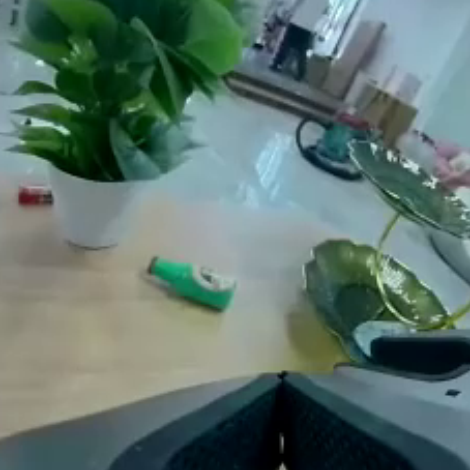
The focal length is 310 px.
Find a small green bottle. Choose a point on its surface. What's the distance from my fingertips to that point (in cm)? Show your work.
Where the fingertips would meet: pixel (300, 361), depth ≈ 11.0 cm
Small green bottle: pixel (197, 284), depth ≈ 31.0 cm
Forward = object depth − fingertip depth = 31.0 − 11.0 = 20.0 cm
Right of the fingertips ≈ -9.1 cm
Down from the fingertips ≈ 1.5 cm
Total distance = √(forward² + right² + down²) = √(20.0² + (-9.1)² + 1.5²) = 22.0 cm
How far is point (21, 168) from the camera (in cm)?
36.2
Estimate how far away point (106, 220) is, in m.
0.30
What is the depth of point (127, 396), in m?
0.22
